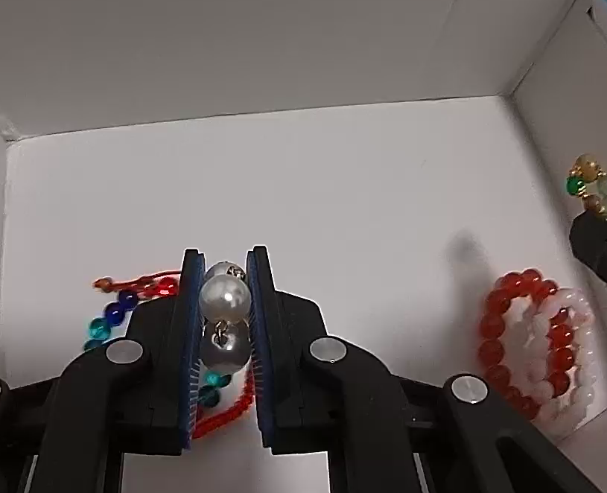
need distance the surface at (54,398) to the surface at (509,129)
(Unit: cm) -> 30.3 centimetres
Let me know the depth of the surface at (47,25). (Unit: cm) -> 14.8 centimetres
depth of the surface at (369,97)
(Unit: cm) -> 25.9 centimetres
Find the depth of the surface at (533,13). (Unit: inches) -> 8.6 inches
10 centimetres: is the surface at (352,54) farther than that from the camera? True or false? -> true
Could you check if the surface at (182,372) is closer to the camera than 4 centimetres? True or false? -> false
